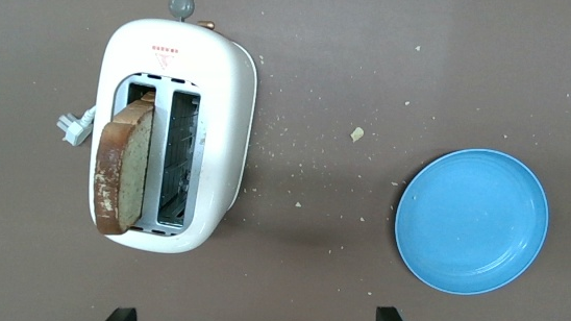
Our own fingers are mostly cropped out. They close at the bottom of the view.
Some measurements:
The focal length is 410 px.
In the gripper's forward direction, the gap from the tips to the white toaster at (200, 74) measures 20.7 cm.
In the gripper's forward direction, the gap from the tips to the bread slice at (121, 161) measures 14.7 cm.
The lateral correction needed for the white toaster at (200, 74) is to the left.
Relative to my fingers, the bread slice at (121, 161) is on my left.
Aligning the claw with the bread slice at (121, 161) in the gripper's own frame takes 11.4 cm left and 5.1 cm up.
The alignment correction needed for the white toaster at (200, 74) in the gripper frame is 6.4 cm left and 12.3 cm up.
